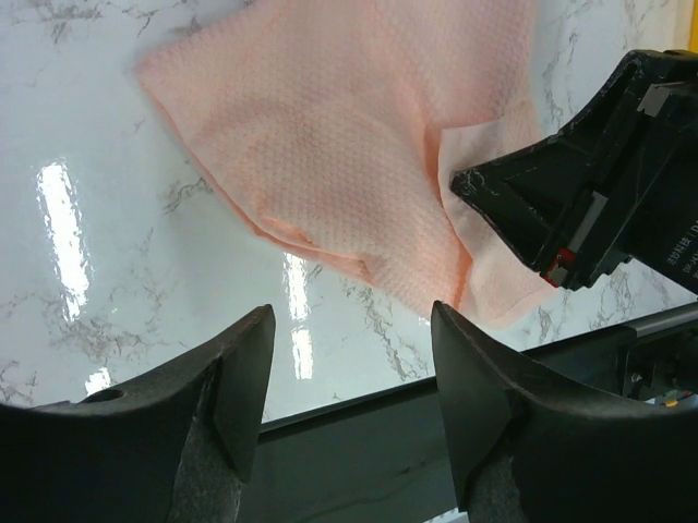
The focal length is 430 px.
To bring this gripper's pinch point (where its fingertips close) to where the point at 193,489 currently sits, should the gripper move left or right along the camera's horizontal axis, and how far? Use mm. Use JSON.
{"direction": "left", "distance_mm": 28}

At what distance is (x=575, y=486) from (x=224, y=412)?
69 millimetres

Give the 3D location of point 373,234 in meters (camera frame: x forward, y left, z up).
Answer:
(0.240, -0.010, 0.016)

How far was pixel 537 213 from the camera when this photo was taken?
0.212 metres

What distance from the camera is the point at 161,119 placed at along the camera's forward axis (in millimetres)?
219

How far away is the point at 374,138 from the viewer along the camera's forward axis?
24.5 cm

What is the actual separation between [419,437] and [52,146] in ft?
0.985

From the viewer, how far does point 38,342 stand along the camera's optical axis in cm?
21.4

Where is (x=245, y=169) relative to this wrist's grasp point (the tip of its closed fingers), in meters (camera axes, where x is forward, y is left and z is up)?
(0.075, 0.056, 0.068)

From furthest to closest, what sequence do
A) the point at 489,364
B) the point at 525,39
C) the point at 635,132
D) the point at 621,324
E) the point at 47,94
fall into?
1. the point at 621,324
2. the point at 525,39
3. the point at 47,94
4. the point at 635,132
5. the point at 489,364

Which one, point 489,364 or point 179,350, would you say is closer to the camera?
point 489,364

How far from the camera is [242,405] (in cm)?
10.7

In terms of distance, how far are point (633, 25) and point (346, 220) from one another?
1.021 feet

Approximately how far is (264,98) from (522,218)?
151 millimetres

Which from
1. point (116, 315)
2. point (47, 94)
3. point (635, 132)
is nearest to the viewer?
point (635, 132)

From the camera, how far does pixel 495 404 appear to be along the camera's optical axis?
8.2cm

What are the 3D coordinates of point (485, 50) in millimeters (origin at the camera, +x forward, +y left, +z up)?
(265, -82, 133)

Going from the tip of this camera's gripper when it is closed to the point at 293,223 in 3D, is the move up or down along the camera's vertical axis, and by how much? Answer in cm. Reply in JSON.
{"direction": "up", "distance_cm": 4.0}

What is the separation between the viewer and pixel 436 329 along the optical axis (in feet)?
0.461

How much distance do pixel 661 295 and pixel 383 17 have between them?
0.399 metres

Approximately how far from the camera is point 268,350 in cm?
13.9

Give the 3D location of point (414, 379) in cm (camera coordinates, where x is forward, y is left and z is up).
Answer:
(32.1, -4.5, -8.8)

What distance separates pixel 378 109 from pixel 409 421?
0.734 ft

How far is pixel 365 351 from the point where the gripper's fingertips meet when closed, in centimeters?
15.5

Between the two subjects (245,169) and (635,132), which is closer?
(635,132)

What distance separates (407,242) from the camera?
9.90 inches

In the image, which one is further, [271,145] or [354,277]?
[354,277]
